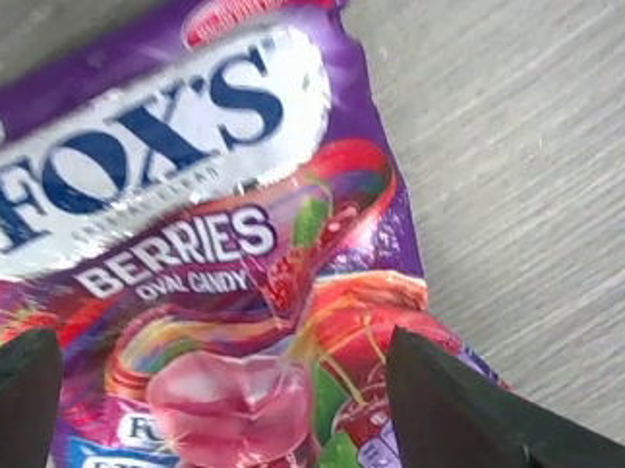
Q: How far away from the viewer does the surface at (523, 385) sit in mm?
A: 240
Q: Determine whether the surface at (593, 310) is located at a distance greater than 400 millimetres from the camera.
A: No
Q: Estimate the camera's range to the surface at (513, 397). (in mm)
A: 109
